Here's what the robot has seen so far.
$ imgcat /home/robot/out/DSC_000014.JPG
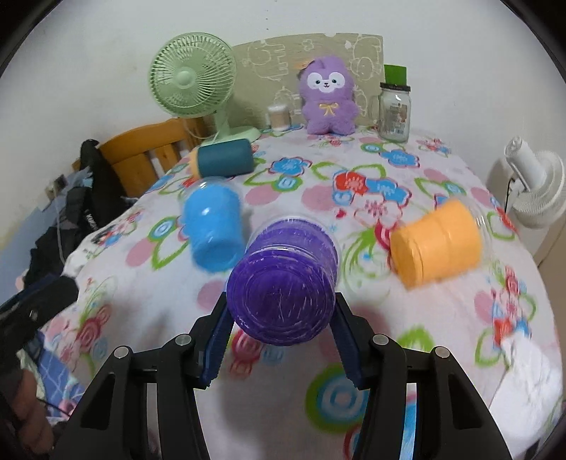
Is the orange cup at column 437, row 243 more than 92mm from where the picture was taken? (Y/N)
Y
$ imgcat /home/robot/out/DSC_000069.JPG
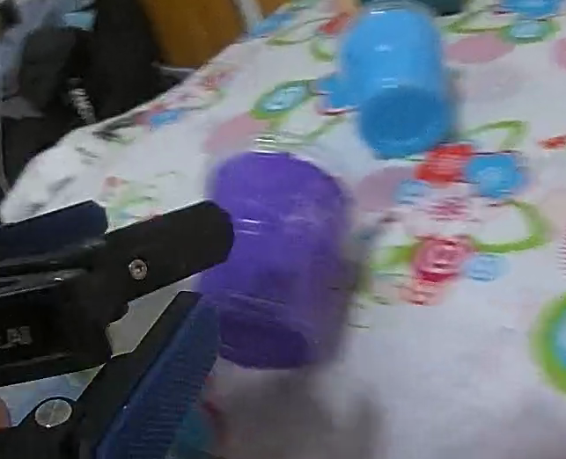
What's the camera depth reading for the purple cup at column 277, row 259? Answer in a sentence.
Seen from the camera, the purple cup at column 277, row 259 lies at a depth of 195mm.
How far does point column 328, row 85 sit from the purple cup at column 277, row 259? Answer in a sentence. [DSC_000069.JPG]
The purple cup at column 277, row 259 and point column 328, row 85 sit about 258mm from each other.
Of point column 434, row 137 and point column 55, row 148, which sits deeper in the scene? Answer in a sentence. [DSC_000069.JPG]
Looking at point column 434, row 137 and point column 55, row 148, the one further back is point column 55, row 148.
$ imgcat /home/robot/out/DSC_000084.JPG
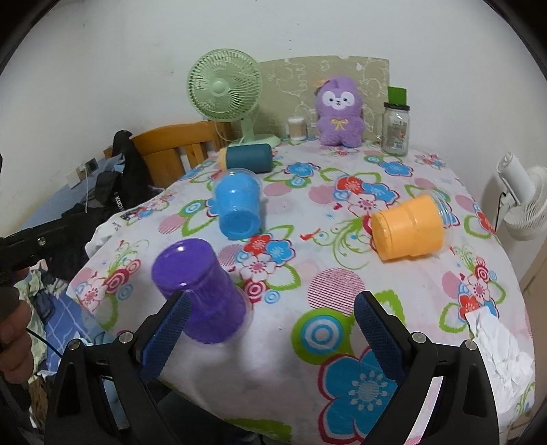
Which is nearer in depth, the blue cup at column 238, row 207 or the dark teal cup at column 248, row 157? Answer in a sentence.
Of the two, the blue cup at column 238, row 207 and the dark teal cup at column 248, row 157, the one nearest the camera is the blue cup.
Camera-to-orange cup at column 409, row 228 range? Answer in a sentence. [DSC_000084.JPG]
The orange cup at column 409, row 228 has a depth from the camera of 179mm.
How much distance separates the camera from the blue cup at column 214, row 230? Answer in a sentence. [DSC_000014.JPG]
The blue cup at column 214, row 230 lies at roughly 187mm from the camera.
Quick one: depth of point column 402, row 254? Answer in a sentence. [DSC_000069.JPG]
The distance from the camera to point column 402, row 254 is 252mm.
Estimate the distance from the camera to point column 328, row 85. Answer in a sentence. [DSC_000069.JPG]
The depth of point column 328, row 85 is 418mm.
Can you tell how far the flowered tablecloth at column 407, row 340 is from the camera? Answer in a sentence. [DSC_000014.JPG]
From where the picture was taken, the flowered tablecloth at column 407, row 340 is about 138mm away.
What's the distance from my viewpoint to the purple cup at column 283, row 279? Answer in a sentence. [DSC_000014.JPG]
The distance from the camera to the purple cup at column 283, row 279 is 94mm.
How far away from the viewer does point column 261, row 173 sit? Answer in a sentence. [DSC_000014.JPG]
From where the picture was taken, point column 261, row 173 is about 364mm away.
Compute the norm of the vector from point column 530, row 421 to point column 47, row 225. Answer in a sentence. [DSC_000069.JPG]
Measured in 3D, the distance from point column 530, row 421 to point column 47, row 225 is 203mm.
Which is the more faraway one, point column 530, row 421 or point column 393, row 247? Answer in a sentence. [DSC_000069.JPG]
Of the two, point column 530, row 421 and point column 393, row 247, the farther is point column 393, row 247.
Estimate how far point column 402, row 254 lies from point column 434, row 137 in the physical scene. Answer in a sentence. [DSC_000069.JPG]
The 3D distance between point column 434, row 137 and point column 402, row 254 comes to 84mm.
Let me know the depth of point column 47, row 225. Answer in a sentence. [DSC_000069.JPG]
Seen from the camera, point column 47, row 225 lies at a depth of 219mm.
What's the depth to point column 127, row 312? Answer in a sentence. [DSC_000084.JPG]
The estimated depth of point column 127, row 312 from the camera is 201mm.
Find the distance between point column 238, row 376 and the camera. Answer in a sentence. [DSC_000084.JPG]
From where the picture was taken, point column 238, row 376 is about 143mm away.
